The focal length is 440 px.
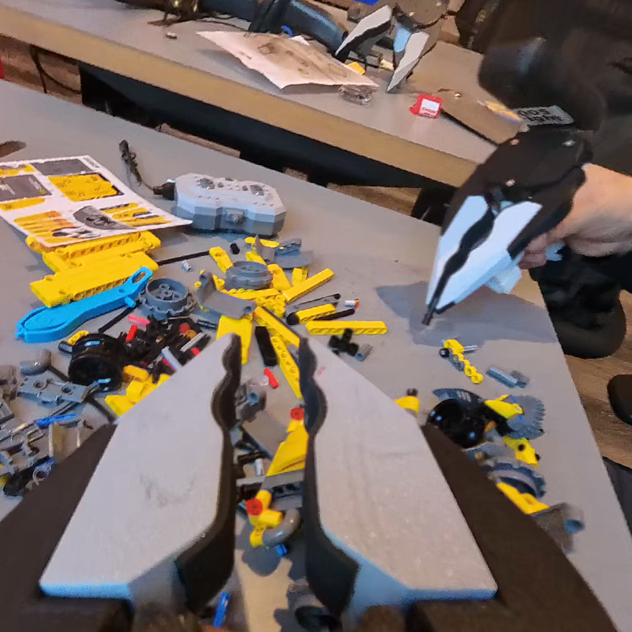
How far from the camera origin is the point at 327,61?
668mm

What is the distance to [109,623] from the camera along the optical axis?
5.1 centimetres

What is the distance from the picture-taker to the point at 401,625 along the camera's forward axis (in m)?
0.054

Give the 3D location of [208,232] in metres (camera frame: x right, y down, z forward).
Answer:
(-0.108, -0.074, 0.429)

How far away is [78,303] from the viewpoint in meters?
0.287

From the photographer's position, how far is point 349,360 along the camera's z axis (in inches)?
13.37

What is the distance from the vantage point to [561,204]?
349 mm

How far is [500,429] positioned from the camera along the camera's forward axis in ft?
0.905

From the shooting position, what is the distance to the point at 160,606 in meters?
0.058

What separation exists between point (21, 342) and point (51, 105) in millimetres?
447

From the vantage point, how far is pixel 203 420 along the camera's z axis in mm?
91

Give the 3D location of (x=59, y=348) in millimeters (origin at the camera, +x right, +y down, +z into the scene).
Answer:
(-162, 22, 257)

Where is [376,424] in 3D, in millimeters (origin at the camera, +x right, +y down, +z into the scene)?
(13, 25, 94)
